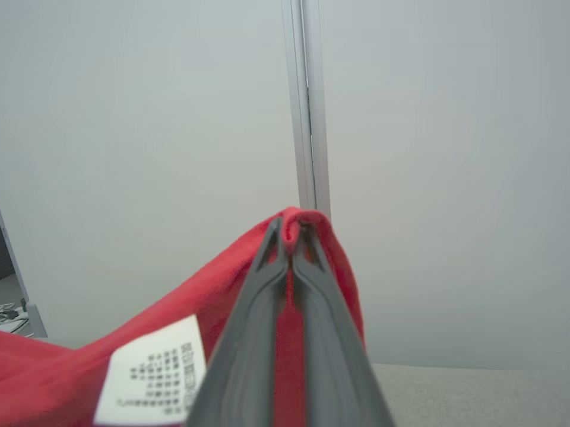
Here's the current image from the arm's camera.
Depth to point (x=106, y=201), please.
0.812 metres.
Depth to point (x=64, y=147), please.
0.804 metres.
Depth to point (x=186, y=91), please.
0.675 metres.
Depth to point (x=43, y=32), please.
0.732 metres.
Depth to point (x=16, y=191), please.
0.899 metres.
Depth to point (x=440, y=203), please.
0.590 metres.
